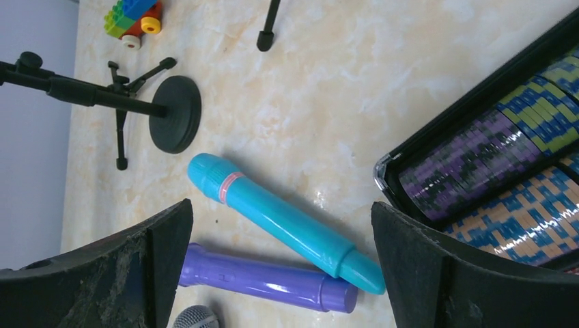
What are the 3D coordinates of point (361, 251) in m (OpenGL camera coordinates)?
(0.060, -0.071, -0.247)

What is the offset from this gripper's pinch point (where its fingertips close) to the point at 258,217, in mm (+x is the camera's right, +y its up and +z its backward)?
(-25, -27, -124)

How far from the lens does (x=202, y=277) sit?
31.1 cm

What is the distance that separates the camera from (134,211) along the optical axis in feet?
1.587

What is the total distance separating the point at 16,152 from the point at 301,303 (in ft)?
2.497

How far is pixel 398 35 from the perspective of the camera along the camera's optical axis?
0.240m

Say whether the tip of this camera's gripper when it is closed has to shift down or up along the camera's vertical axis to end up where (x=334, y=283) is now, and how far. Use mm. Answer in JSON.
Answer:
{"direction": "down", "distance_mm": 74}

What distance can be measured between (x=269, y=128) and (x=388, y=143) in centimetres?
13.0

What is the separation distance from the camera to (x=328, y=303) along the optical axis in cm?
23.4

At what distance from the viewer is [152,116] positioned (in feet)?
1.414

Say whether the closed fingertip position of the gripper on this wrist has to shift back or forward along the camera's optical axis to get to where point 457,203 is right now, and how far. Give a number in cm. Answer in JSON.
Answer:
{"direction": "forward", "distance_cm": 2.3}

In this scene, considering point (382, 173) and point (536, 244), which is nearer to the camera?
point (536, 244)

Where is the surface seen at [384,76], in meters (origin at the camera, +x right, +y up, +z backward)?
(0.079, 0.074, -0.244)

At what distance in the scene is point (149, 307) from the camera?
10.0 centimetres

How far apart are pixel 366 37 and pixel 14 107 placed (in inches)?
31.15

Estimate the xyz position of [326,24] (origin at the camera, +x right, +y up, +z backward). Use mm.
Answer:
(35, 135, -282)

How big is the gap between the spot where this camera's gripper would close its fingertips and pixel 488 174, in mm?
116

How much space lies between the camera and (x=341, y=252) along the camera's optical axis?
0.754ft

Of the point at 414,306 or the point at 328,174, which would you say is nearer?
the point at 414,306

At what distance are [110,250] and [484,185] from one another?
0.591ft

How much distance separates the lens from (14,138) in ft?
2.147

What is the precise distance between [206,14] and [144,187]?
27.6 centimetres

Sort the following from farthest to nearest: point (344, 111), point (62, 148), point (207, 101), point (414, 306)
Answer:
1. point (62, 148)
2. point (207, 101)
3. point (344, 111)
4. point (414, 306)

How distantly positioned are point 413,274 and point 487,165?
3.88 inches

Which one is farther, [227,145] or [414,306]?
[227,145]

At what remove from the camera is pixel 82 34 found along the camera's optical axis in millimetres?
685

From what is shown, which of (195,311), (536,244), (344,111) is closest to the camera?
(536,244)
